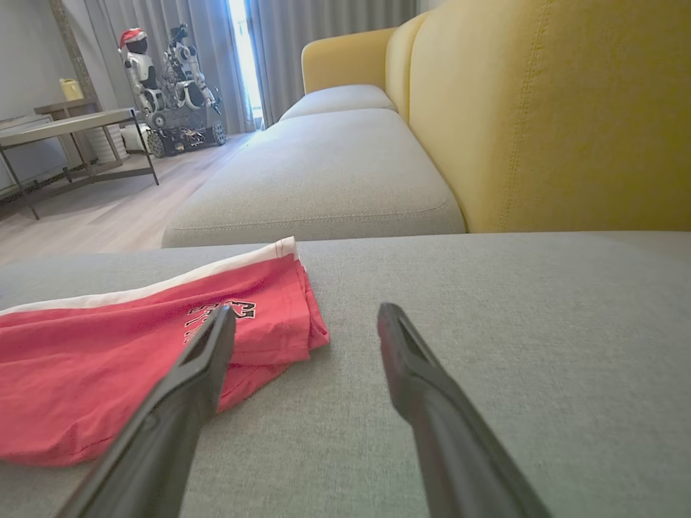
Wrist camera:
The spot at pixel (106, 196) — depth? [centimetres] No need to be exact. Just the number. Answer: 213
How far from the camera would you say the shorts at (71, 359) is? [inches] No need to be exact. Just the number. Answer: 9
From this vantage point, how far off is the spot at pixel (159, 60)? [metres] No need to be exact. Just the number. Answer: 3.36
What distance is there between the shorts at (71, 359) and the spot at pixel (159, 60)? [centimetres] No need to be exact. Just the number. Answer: 406
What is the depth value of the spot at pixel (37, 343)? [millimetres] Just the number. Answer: 227
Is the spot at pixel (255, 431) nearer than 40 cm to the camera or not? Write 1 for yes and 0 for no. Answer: 1
